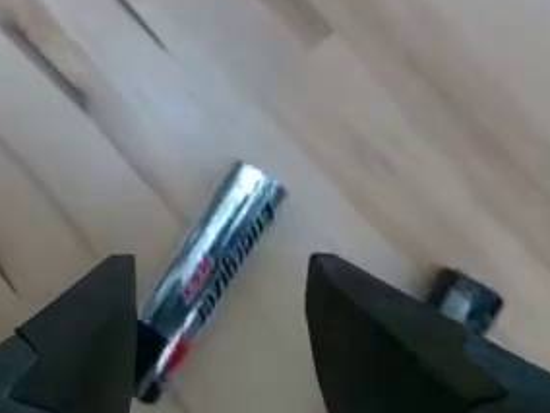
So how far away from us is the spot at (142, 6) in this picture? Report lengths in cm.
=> approximately 12.8 centimetres
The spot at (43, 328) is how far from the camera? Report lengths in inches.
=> approximately 2.9 inches
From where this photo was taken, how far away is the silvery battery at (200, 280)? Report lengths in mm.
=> approximately 127 millimetres
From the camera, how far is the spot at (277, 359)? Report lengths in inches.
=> approximately 5.1 inches
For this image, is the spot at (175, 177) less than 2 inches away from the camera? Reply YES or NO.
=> NO
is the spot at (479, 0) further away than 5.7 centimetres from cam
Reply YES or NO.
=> YES
